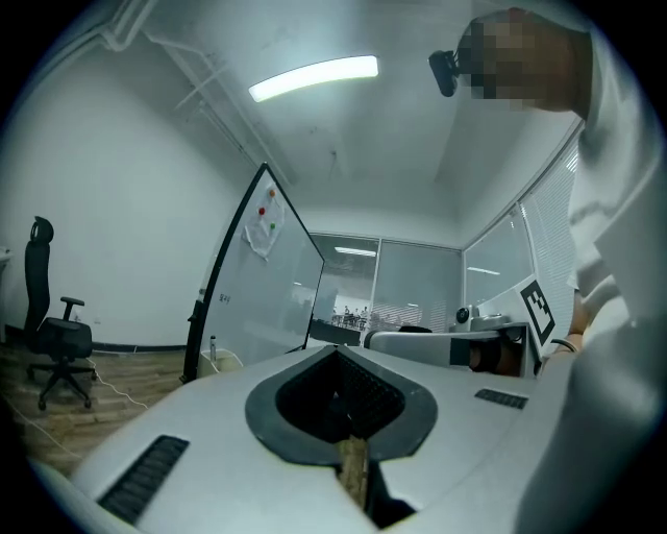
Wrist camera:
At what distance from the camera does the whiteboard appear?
about 682 millimeters
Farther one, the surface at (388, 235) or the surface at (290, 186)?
the surface at (290, 186)
